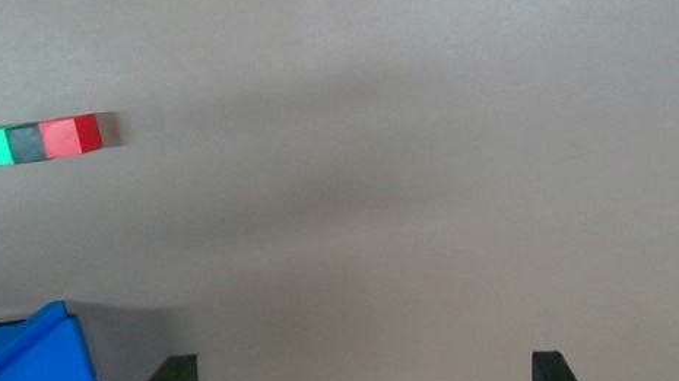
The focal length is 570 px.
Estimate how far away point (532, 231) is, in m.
0.575
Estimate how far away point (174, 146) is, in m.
0.567
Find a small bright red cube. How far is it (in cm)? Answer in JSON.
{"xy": [70, 135], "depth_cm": 52.9}
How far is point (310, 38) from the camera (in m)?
0.540
